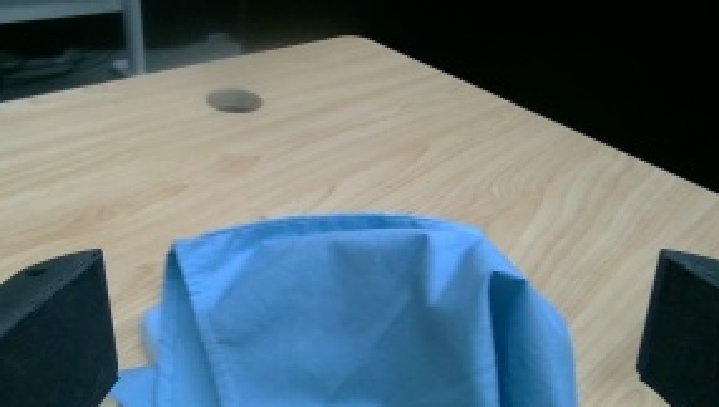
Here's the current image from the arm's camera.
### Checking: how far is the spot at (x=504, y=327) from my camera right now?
Approx. 15.9 cm.

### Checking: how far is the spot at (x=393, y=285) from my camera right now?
Approx. 18.7 cm.

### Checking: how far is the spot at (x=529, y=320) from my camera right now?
Approx. 15.8 cm.

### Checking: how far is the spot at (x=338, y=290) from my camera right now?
Approx. 19.7 cm.

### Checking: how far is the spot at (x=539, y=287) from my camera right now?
Approx. 33.8 cm.

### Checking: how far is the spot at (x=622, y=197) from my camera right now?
Approx. 45.3 cm.

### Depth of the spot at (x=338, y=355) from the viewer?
Approx. 19.1 cm.

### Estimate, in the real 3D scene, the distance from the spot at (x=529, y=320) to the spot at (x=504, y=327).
Approx. 0.7 cm.

